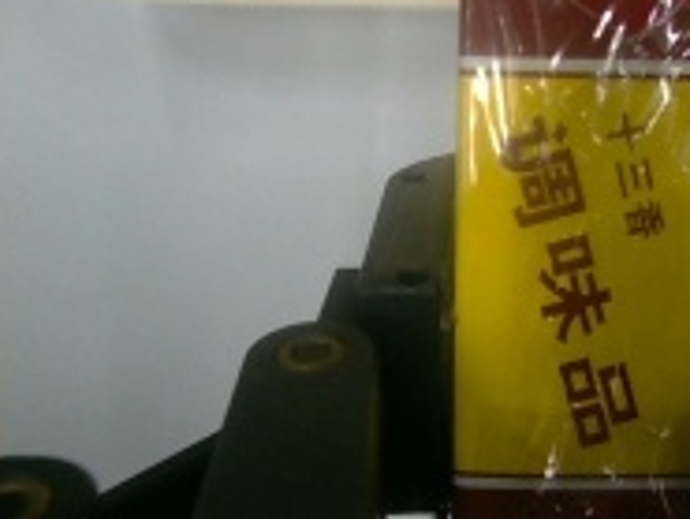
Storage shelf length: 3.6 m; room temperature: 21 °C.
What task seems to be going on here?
Gripping or handling a packaged seasoning
From where the camera is, is pixel (x=180, y=349) the more distant one compared to pixel (x=31, y=483)? Return JSON.
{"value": true}
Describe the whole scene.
A shiny, plastic-wrapped package in yellow and dark red, with Chinese writing on it, fills the right side of the photo. Dark mechanical gripper parts are next to it at the bottom and middle. The background is a plain, pale grey surface.
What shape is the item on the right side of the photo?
It looks like a rectangular box with straight edges.
Seen from the camera, which is farther off, pixel (x=509, y=270) or pixel (x=5, y=412)? Return JSON.
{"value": "pixel (x=5, y=412)"}
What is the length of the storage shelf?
The storage shelf is 3.6 m long.
Determine whether the small box near (x=598, y=248) is positioned at a distance of less than 50 millimeters from the camera. Return JSON.
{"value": false}
